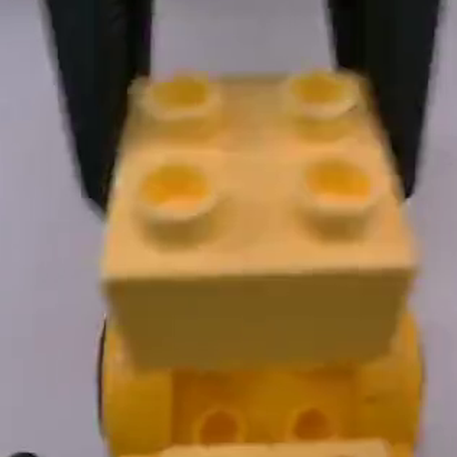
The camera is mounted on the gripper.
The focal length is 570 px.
Query: Edge to edge, how wide is the yellow block at pixel (259, 318)?
Result: 3.3 cm
Query: Estimate the distance that separates the yellow block at pixel (259, 318) and the car at pixel (138, 404).
Result: 3.3 cm
Query: Give me the range from the camera to the yellow block at pixel (259, 318).
Result: 6.2 cm
